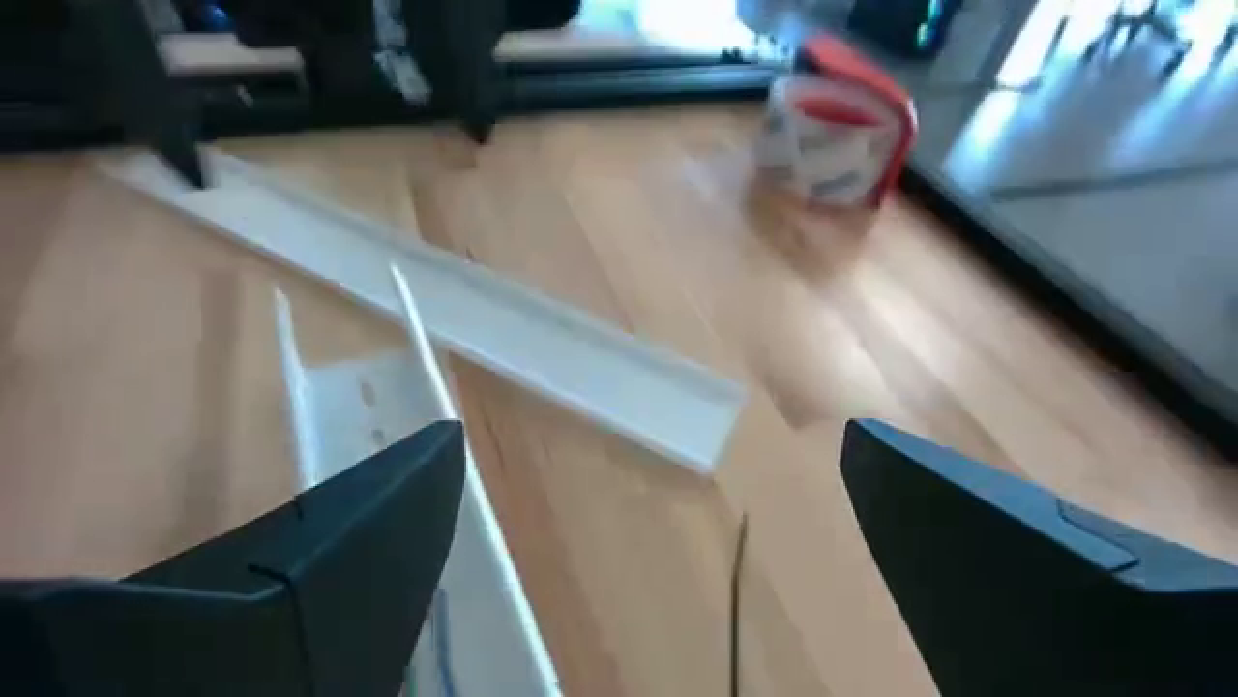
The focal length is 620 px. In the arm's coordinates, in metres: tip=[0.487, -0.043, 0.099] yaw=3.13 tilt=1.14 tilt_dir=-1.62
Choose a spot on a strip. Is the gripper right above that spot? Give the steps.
Strip: pixel (616, 378)
Where the gripper would land: (619, 679)
Offset right in the picture ~ -0.002 m
Offset up in the picture ~ 0.130 m
Picture right, in the arm's axes = (cos(yaw), sin(yaw)) = (cos(3.13), sin(3.13)) = (-1.000, 0.012)
Picture up, in the arm's axes = (-sin(yaw), cos(yaw)) = (-0.012, -1.000)
Move = offset right * picture right + offset up * picture up = -0.002 * (-1.000, 0.012) + 0.130 * (-0.012, -1.000) = (0.000, -0.130) m
New position = tip + move = (0.487, -0.043) + (0.000, -0.130) = (0.487, -0.173) m
Length of the move = sqrt(0.000**2 + (-0.130)**2) = 0.130 m
Lined up (within 0.02 m)? 0.130 >= 0.02, so no
